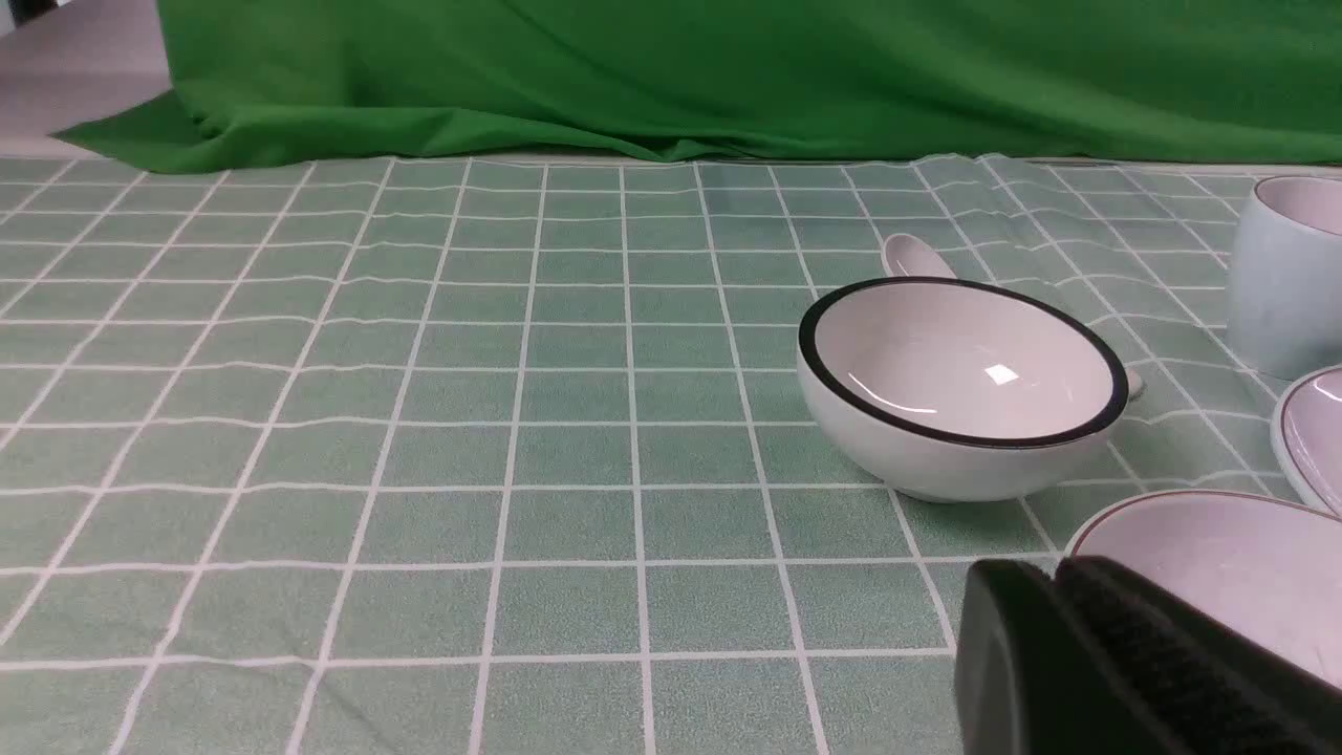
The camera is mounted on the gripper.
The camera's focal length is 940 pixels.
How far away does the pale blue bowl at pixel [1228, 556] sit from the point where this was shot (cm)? 29.8 cm
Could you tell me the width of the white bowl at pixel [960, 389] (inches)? 4.4 in
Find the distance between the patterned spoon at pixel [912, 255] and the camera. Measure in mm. 486 mm
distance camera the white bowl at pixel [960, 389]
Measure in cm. 36.6 cm
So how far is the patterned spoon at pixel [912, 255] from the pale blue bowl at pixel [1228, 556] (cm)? 22.9 cm
